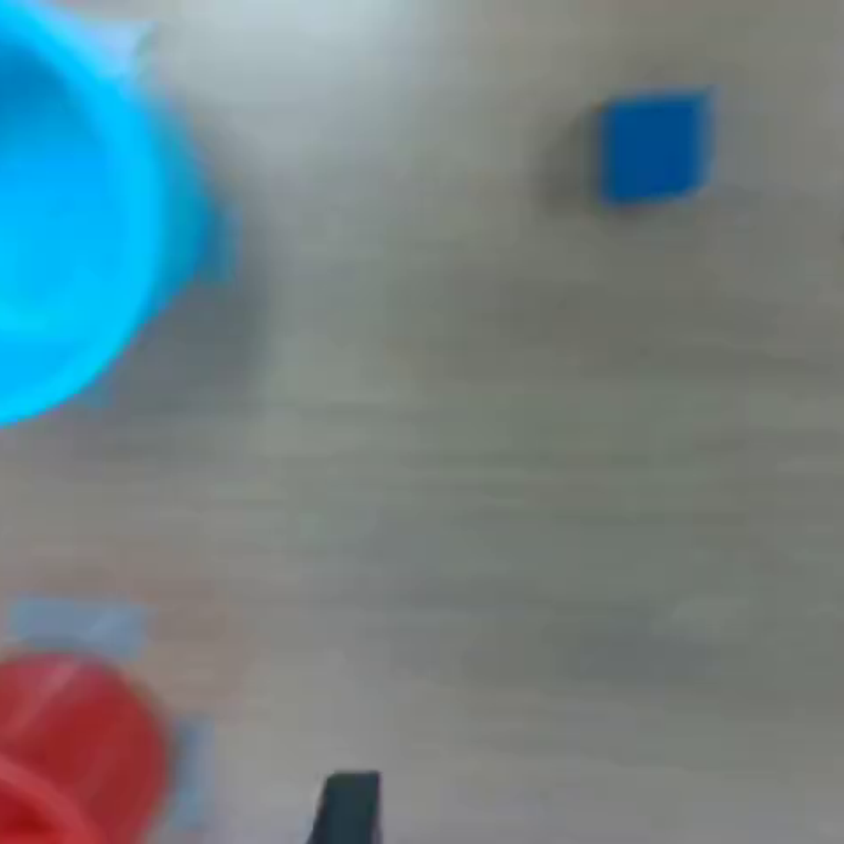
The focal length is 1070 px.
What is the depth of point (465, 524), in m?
0.345
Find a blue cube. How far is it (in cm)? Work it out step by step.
Pixel: (653, 132)
Opposite edges: (602, 146), (709, 146)
Apparent size = 709 - 602 = 107 px
Physical size: about 2.8 cm
Depth = focal length * physical size / apparent size = 1070 * 2.8 / 107 = 28.0 cm
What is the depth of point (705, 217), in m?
0.317
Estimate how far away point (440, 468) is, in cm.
34.0
